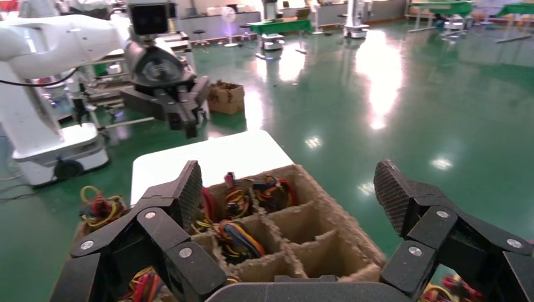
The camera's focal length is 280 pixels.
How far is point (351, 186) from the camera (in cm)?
212.5
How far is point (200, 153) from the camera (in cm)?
112.7
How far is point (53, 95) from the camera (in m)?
3.98
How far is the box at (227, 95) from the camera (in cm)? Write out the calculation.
Actual span ≈ 37.1 cm
Endpoints: (224, 113), (230, 83)
Span in pixels = √((230 - 224)² + (113 - 83)²) = 31 px
Distance = focal length × actual span / span in pixels = 280 × 37.1 / 31 = 335.1 cm
